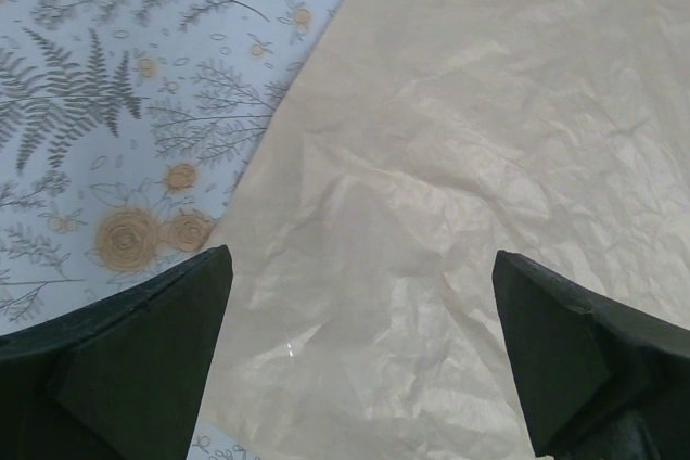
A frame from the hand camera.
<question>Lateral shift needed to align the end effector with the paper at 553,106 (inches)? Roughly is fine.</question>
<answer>6 in right</answer>
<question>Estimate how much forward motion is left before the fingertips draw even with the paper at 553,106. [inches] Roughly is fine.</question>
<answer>8 in</answer>
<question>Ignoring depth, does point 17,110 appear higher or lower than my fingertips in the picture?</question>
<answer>higher</answer>
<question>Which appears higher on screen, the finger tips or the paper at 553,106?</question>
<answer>the paper at 553,106</answer>
